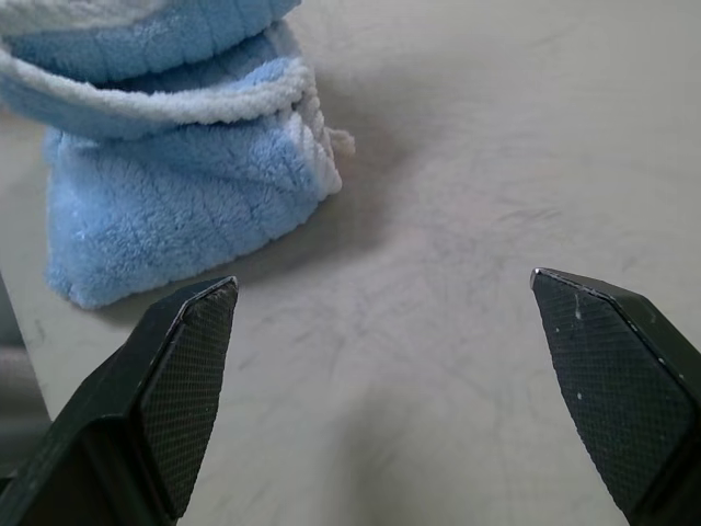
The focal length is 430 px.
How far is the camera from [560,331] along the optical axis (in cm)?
8.8

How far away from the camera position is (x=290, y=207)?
158 mm

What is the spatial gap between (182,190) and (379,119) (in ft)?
0.383

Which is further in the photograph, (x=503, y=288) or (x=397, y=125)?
(x=397, y=125)

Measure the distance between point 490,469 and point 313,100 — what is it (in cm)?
13.4

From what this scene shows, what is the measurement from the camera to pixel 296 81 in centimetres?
14.7

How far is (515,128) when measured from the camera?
0.699 feet

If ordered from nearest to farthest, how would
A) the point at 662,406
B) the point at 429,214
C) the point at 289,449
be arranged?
the point at 662,406
the point at 289,449
the point at 429,214

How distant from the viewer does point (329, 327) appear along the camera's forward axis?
0.496 ft

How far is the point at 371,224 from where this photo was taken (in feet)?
0.585

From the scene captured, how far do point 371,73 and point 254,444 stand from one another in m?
0.212

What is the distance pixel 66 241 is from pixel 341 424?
11.4 centimetres

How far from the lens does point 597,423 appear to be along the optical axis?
7.6 centimetres

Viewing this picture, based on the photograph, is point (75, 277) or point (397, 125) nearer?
point (75, 277)

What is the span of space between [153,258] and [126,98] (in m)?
0.051

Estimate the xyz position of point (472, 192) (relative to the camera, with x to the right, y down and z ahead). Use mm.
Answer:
(56, -30, 187)

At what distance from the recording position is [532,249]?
0.546 feet

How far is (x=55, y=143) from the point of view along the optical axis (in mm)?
187

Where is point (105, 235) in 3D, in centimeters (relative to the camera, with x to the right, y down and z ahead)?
(-8.1, -0.9, 14.5)

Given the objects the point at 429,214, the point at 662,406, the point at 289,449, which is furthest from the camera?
the point at 429,214

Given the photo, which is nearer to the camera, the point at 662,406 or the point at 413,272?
the point at 662,406

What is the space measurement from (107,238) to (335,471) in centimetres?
10.6

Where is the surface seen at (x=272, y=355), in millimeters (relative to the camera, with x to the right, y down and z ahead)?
(-25, 31, 145)
